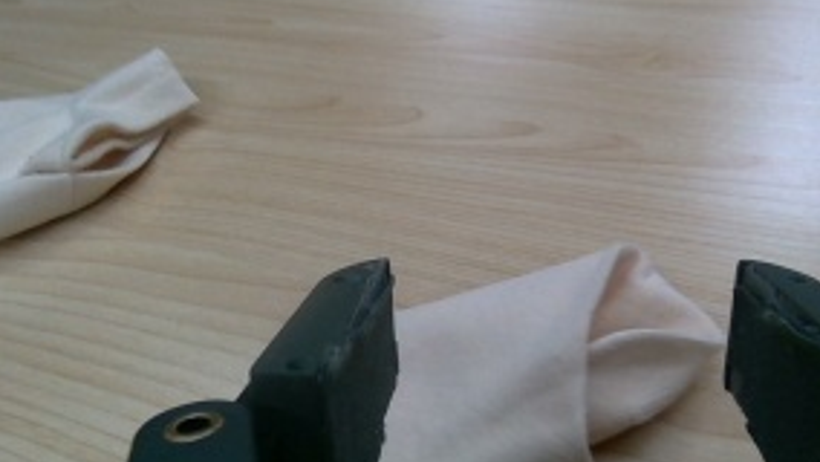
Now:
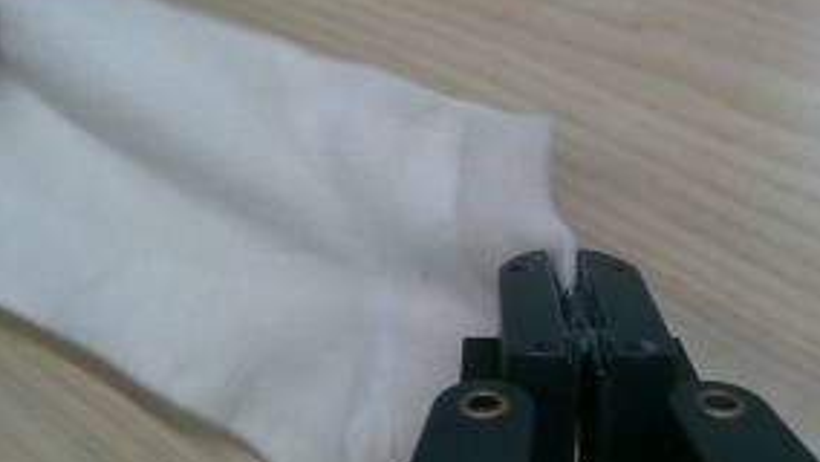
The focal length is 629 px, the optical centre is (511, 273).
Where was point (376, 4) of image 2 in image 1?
[173, 324]
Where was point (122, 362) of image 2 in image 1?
out of view
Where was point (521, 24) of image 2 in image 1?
hidden
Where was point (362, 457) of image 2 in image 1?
out of view
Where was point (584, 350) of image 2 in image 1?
on the gripper
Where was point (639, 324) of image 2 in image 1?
on the gripper
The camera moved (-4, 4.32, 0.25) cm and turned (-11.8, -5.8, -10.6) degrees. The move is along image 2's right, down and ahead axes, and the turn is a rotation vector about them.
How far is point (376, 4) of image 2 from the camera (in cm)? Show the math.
Same point in image 1: (173, 324)
Lens distortion: small
With the camera's turn undone = (173, 324) rotated by (11.8, 5.8, 10.6) degrees = (255, 140)
Disparity in y = 140 - 4 = 136 px
Pixels from centre = 140 - 273 = -133 px
Depth = (focal length * move down - pixels from centre * move ahead) / disparity = (629 * 4.32 - (-133) * 0.25) / 136 = (2717.28 - (-33.25)) / 136 = 2750.53 / 136 = 20.2 cm
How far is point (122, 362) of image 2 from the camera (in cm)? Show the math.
Same point in image 1: out of view, so can't triangulate
Depth: about 13.5 cm
